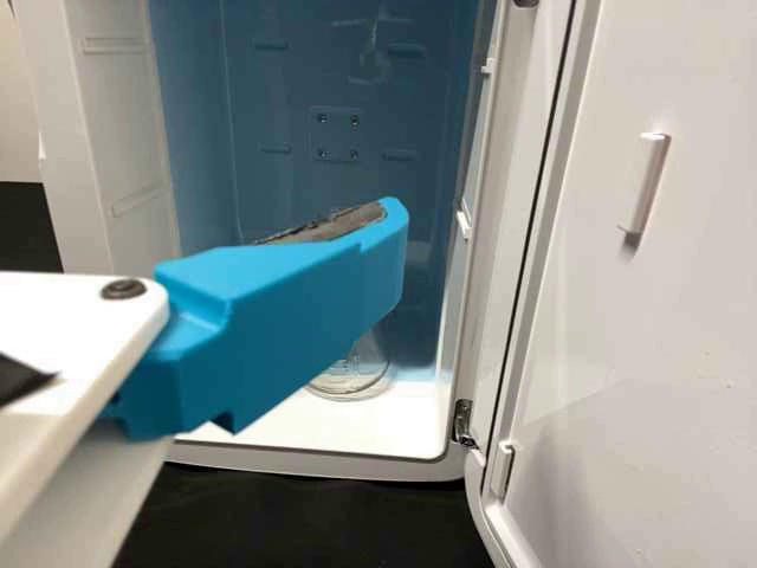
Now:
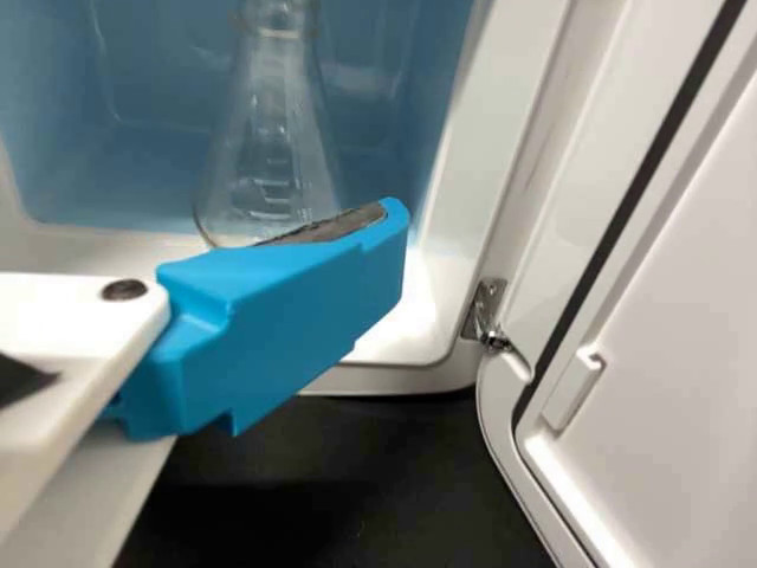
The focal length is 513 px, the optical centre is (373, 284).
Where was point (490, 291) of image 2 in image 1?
[464, 408]
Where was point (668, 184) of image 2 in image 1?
[515, 346]
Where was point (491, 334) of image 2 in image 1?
[463, 435]
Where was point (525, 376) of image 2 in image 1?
[482, 463]
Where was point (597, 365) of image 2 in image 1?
[509, 451]
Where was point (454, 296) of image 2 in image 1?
[445, 410]
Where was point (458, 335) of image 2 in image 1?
[449, 438]
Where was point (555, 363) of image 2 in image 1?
[491, 451]
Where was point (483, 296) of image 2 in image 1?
[461, 411]
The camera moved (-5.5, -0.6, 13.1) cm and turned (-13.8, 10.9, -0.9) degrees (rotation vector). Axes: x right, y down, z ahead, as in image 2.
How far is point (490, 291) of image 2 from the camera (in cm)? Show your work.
Match in image 1: (464, 408)
Lens distortion: small
With the camera's turn undone = (464, 408) rotated by (13.8, -10.9, 0.9) degrees = (363, 281)
Parallax in x = 363 - 490 = -127 px
Pixels from centre = 363 - 373 = -10 px
Depth = (focal length * move right - pixels from centre * move ahead) / parallax = (513 * (-5.5) - (-10) * 13.1) / (-127) = (-2821.5 - (-131)) / (-127) = -2690.5 / (-127) = 21.2 cm
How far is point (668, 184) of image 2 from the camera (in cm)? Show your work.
Match in image 1: (515, 346)
Lens distortion: small
With the camera's turn undone = (515, 346) rotated by (13.8, -10.9, 0.9) degrees = (414, 223)
Parallax in x = 414 - 668 = -254 px
Pixels from centre = 414 - 373 = 41 px
Depth = (focal length * move right - pixels from centre * move ahead) / parallax = (513 * (-5.5) - 41 * 13.1) / (-254) = (-2821.5 - 537.1) / (-254) = -3358.6 / (-254) = 13.2 cm
